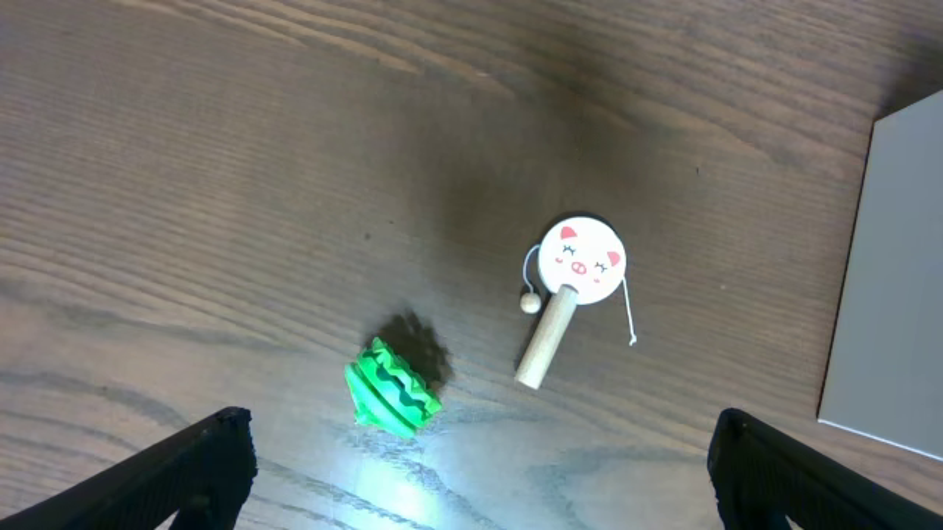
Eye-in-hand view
<question>Estimate the true distance between the small green toy near (394, 399) and the pig-face rattle drum near (581, 251). In cm, please.</question>
<answer>13.1cm</answer>
<question>check: width of the small green toy near (394, 399) < 1.8cm? Return a boolean.</question>
<answer>false</answer>
<question>Between the small green toy near (394, 399) and the pig-face rattle drum near (581, 251), which is nearer the lens?</question>
<answer>the small green toy</answer>
